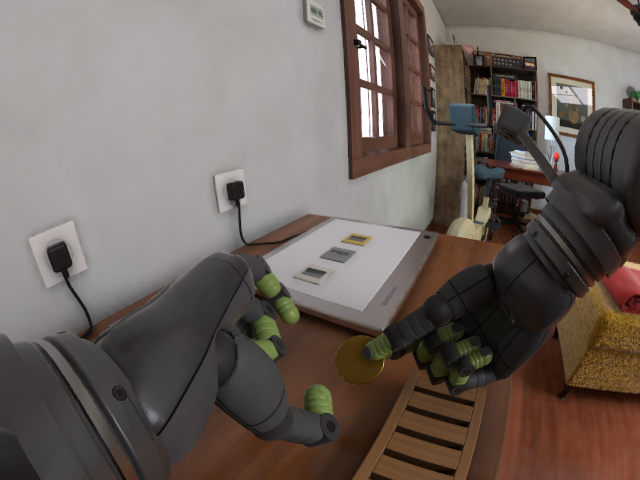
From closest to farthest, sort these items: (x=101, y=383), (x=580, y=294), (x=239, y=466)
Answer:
(x=101, y=383) → (x=580, y=294) → (x=239, y=466)

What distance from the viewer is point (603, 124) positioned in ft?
0.295

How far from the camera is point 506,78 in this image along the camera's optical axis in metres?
2.523

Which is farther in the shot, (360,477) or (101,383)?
(360,477)

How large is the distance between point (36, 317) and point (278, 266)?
17.18 inches

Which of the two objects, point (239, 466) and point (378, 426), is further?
point (378, 426)

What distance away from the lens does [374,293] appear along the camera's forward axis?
386 mm

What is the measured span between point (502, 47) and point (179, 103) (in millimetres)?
4185

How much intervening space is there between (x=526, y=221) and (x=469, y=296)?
3698 millimetres

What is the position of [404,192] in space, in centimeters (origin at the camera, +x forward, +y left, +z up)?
(175.7, -55.3, 31.1)

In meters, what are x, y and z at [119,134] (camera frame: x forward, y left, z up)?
(0.356, 0.330, 0.174)

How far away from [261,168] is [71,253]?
1.533 ft

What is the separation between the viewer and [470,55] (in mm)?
2877

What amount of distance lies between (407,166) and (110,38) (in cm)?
173.2

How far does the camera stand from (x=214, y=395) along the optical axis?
7.6cm

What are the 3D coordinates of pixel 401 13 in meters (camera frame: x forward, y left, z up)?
(1.293, -0.508, 1.413)

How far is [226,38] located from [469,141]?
4.744 ft

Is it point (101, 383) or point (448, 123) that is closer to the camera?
point (101, 383)

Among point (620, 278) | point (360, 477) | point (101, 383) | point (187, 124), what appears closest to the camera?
point (101, 383)

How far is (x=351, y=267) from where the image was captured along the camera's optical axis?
462 millimetres

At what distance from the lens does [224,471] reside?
171mm

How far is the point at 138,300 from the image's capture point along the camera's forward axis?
16.50 inches

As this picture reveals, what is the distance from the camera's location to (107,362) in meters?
0.053
